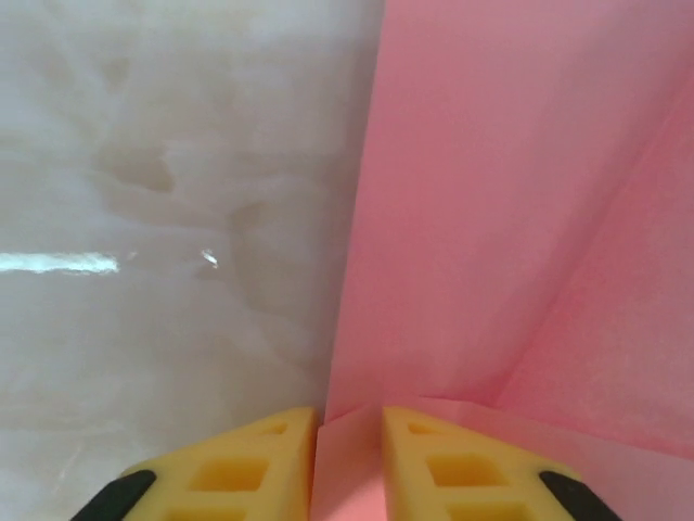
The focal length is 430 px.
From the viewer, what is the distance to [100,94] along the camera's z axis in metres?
0.08

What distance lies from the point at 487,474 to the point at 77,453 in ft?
0.26

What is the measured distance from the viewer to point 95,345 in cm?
8.3

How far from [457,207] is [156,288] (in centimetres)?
6.3

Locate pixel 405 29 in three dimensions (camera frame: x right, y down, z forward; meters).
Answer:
(0.011, -0.046, 0.083)

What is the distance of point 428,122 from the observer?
0.09 m

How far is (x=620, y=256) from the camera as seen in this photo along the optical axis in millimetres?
93

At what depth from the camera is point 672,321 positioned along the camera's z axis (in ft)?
0.30

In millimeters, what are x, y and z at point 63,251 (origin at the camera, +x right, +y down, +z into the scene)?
(-54, -3, 80)

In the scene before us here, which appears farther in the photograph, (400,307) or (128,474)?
(400,307)

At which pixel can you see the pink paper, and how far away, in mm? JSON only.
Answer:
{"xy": [522, 217], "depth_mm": 90}

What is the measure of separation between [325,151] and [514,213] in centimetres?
4.2

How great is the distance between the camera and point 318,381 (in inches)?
3.64

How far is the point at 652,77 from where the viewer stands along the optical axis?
0.09m

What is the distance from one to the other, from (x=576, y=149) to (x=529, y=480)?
2.64 inches

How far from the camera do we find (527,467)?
0.210 feet

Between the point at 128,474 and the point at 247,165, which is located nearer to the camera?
the point at 128,474
